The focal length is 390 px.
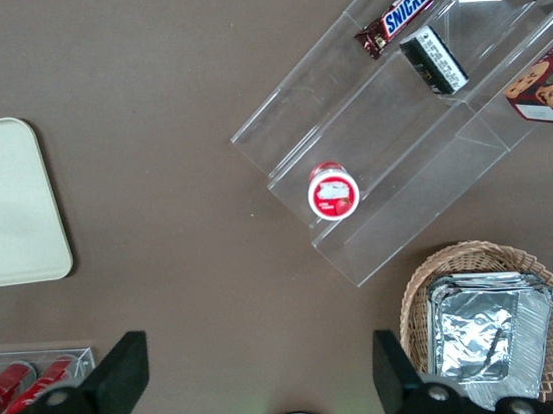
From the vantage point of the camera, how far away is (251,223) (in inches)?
23.87

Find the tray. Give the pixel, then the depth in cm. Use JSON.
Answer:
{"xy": [2, 210], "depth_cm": 62.7}

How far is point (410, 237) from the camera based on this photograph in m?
0.443

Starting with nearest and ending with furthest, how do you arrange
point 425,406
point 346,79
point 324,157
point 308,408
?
1. point 425,406
2. point 324,157
3. point 346,79
4. point 308,408

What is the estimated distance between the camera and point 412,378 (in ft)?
0.344

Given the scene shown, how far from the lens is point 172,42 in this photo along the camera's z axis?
0.543m

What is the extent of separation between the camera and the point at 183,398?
0.702 metres

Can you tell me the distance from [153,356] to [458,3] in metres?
0.724

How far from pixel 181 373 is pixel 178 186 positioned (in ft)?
1.119

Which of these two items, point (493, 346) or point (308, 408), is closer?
point (493, 346)

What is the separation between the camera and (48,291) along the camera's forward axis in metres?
0.662

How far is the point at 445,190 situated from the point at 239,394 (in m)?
0.513

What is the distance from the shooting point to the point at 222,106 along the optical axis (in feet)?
1.841

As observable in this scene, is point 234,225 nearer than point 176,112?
No

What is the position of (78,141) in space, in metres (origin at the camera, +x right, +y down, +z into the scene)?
(-0.302, -0.101, 0.590)

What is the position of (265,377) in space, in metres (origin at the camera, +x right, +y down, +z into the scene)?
(-0.020, 0.300, 0.680)

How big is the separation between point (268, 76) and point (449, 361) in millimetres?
508

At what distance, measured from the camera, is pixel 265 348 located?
664mm
